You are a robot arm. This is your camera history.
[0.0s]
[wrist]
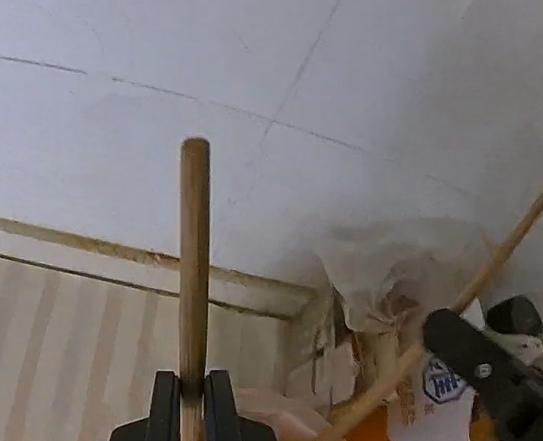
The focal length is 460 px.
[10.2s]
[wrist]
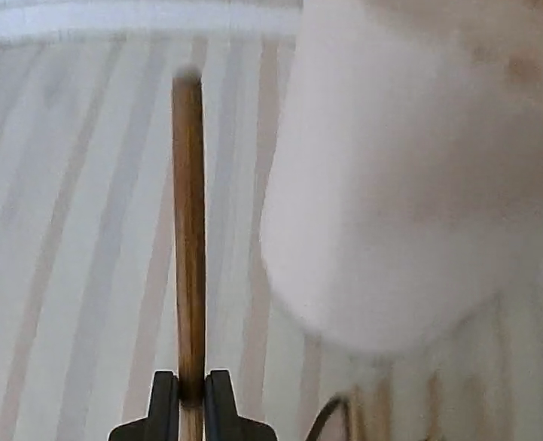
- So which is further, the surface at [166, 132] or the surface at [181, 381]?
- the surface at [166, 132]
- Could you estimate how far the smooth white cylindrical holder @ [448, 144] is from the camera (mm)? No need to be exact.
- 124 millimeters
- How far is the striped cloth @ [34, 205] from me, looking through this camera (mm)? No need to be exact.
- 299 millimeters
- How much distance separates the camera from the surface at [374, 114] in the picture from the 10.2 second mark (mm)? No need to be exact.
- 131 millimeters
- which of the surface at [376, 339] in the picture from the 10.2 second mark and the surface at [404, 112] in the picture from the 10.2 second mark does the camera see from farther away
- the surface at [376, 339] in the picture from the 10.2 second mark
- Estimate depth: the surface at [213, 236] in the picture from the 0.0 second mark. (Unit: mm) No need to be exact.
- 388 millimeters
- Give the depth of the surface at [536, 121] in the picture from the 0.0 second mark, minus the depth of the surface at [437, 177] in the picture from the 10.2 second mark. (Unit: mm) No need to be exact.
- 134 millimeters
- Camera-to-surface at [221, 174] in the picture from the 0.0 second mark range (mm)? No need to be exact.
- 326 millimeters
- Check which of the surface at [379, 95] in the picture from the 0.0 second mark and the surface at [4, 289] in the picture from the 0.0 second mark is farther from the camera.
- the surface at [4, 289] in the picture from the 0.0 second mark
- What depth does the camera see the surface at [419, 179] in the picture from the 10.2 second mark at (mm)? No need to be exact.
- 139 millimeters
